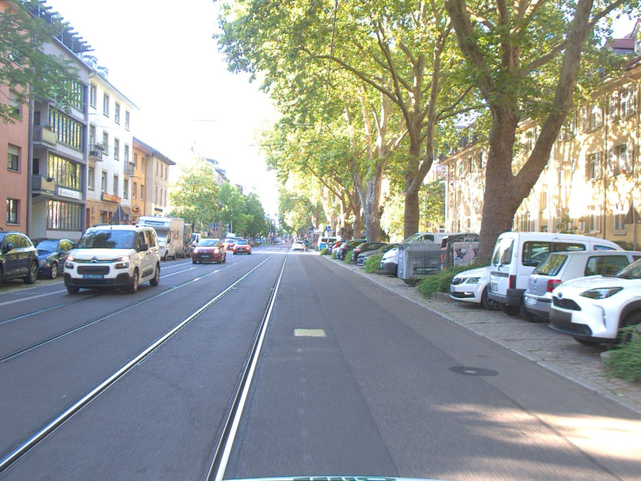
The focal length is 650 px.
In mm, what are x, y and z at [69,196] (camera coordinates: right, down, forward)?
(-17424, -2888, 44585)

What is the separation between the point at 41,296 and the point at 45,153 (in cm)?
2705

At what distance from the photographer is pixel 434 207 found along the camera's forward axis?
252ft

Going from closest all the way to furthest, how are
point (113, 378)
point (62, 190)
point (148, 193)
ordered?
point (113, 378) < point (62, 190) < point (148, 193)

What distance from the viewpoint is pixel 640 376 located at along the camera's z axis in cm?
748

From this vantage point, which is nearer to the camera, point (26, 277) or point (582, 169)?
point (26, 277)

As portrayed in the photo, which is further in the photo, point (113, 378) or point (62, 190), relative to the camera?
point (62, 190)

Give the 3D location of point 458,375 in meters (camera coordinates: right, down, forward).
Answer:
(1.64, 1.53, 7.74)

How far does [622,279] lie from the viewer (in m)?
9.12

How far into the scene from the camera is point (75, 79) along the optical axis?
17990 millimetres

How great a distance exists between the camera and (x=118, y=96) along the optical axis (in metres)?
56.7

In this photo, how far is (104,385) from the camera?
6719mm

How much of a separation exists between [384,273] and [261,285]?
35.8 feet

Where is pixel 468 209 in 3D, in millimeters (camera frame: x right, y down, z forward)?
(14608, -2946, 63972)

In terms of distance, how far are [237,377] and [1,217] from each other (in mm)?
31859

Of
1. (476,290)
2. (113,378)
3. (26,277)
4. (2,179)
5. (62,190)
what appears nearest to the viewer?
(113,378)

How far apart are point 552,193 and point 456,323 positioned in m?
33.7

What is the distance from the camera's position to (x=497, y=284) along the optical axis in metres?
14.4

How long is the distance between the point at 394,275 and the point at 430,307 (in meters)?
12.2

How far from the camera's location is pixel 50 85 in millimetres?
18498

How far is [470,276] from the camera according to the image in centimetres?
1569

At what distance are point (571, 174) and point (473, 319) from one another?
3115cm
